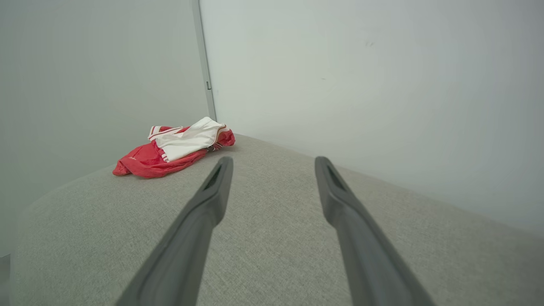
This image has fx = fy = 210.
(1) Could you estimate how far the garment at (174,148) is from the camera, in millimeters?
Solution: 443 millimeters
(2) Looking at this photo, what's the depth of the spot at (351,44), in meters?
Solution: 0.505 meters
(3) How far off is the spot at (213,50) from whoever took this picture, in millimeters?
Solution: 832 millimeters
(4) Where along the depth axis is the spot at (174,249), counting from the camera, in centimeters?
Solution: 6.2 centimeters
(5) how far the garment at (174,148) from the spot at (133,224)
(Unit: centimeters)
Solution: 18.8 centimeters
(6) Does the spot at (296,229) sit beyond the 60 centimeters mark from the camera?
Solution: No
